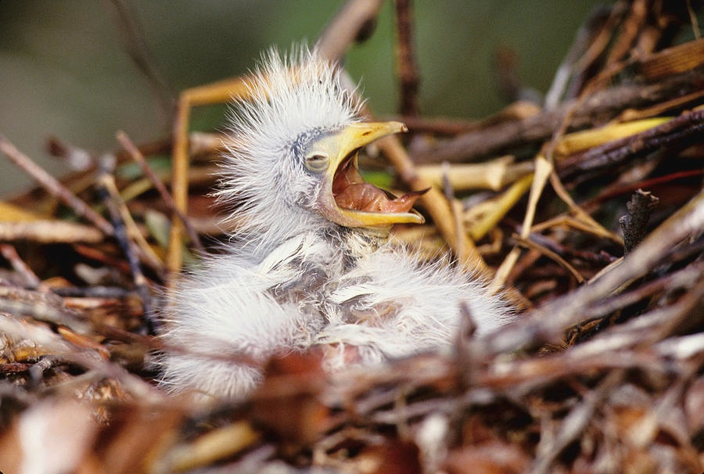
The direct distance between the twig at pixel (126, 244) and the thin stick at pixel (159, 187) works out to 2.5 cm.
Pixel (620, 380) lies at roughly 23.1 cm from the camera.
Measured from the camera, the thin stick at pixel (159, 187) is 35.0 cm away.
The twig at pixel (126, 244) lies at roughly 34.5 cm from the camera.
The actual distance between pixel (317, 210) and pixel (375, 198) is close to 2.1 cm.
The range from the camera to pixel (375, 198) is 32.0 cm.
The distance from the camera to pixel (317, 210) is 32.4 cm.
